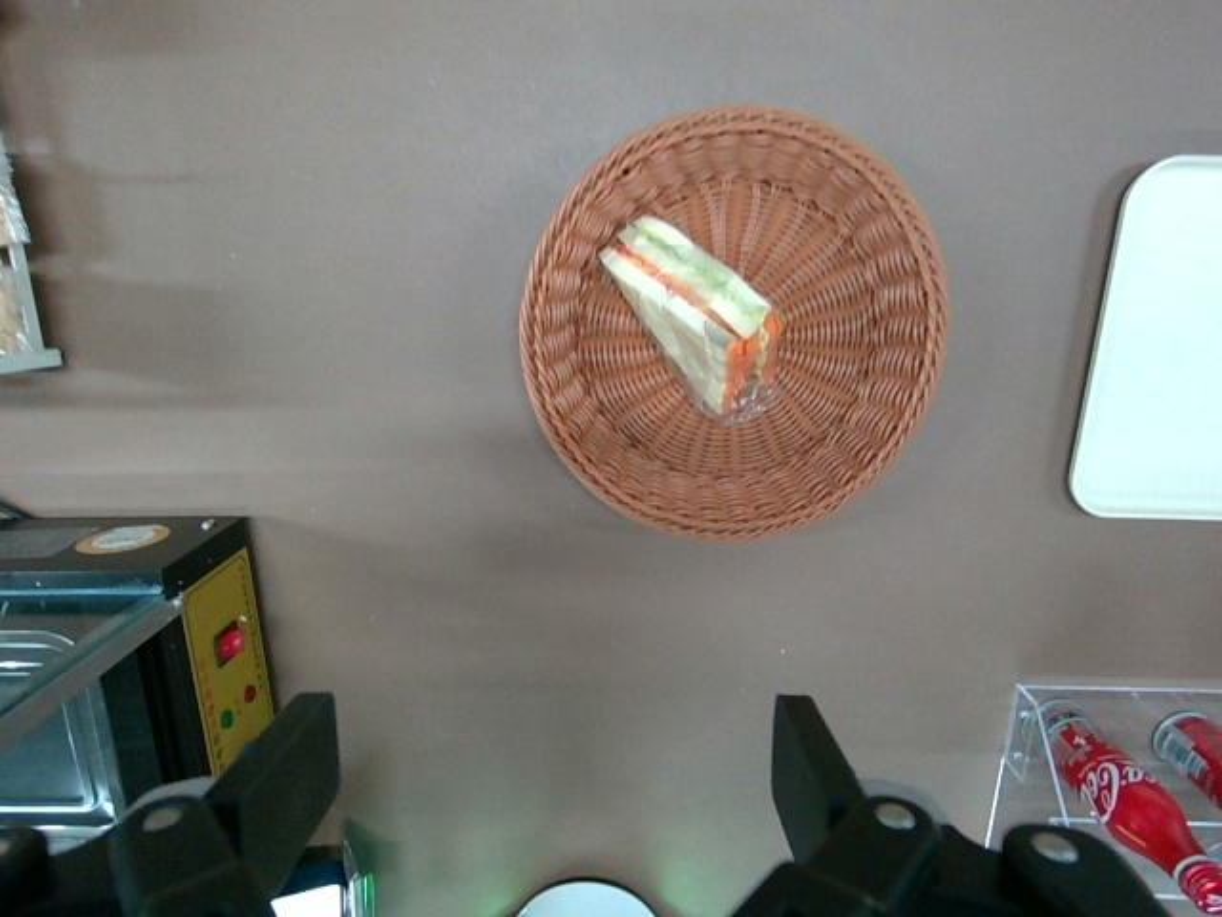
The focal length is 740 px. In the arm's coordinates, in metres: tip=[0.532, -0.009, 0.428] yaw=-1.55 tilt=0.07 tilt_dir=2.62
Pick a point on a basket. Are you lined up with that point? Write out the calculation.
Basket: at (573, 423)
Going straight down, the gripper lands at: (617, 413)
Gap right in the picture ≈ -0.030 m
Gap up in the picture ≈ -0.002 m
Picture right, in the arm's axes = (cos(yaw), sin(yaw)) = (cos(-1.55), sin(-1.55)) = (0.021, -1.000)
Picture up, in the arm's axes = (-sin(yaw), cos(yaw)) = (1.000, 0.021)
Move = gap right × picture right + gap up × picture up = -0.030 × (0.021, -1.000) + (-0.002) × (1.000, 0.021) = (-0.003, 0.030) m
Goal = tip + move = (0.532, -0.009) + (-0.003, 0.030) = (0.529, 0.021) m
Distance to move = √((-0.003)² + 0.030²) = 0.030 m
Lined up (within 0.02 m)? 0.030 ≥ 0.02, so no
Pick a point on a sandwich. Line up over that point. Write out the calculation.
Sandwich: at (690, 337)
Going straight down, the gripper lands at: (617, 413)
Gap right in the picture ≈ 0.049 m
Gap up in the picture ≈ 0.062 m
Picture right, in the arm's axes = (cos(yaw), sin(yaw)) = (cos(-1.55), sin(-1.55)) = (0.021, -1.000)
Picture up, in the arm's axes = (-sin(yaw), cos(yaw)) = (1.000, 0.021)
Move = gap right × picture right + gap up × picture up = 0.049 × (0.021, -1.000) + 0.062 × (1.000, 0.021) = (0.063, -0.048) m
Goal = tip + move = (0.532, -0.009) + (0.063, -0.048) = (0.595, -0.057) m
Distance to move = √(0.063² + (-0.048)²) = 0.079 m
Lined up before moving (within 0.02 m)? 0.079 ≥ 0.02, so no
